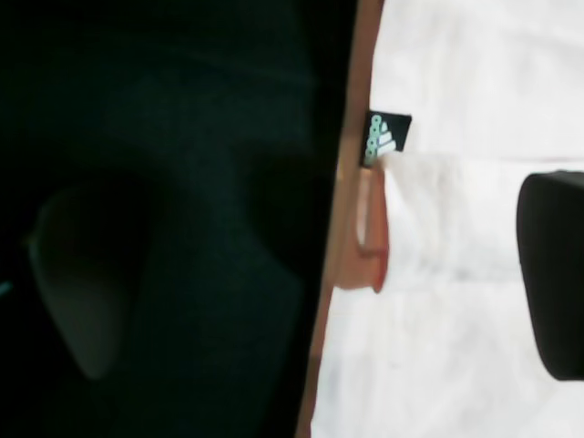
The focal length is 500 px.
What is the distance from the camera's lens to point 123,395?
0.570 feet

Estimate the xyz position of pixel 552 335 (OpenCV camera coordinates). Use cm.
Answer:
(4.3, 1.9, 7.7)

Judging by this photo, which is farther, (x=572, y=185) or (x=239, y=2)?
(x=239, y=2)

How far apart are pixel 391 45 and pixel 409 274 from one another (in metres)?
0.08

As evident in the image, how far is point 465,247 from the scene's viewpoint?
0.512 feet

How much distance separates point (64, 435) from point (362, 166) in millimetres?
135

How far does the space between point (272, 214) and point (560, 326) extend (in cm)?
11.7

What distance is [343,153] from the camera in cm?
18.0

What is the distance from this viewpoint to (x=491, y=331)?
0.19 m

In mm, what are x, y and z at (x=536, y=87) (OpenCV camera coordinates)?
(94, -50, 182)

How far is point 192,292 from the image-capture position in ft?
0.58

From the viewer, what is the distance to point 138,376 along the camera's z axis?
17.4cm

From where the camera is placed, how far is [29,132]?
16.9 cm

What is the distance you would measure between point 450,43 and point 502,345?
11.6 centimetres

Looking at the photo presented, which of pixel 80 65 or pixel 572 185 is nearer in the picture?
pixel 572 185

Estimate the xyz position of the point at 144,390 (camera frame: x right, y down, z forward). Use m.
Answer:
(-0.050, 0.059, 0.175)

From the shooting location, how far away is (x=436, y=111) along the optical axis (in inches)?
6.83

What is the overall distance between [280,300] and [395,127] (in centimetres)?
7.4

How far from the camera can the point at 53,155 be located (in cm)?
17.0

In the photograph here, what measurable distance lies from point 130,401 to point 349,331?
7.9cm
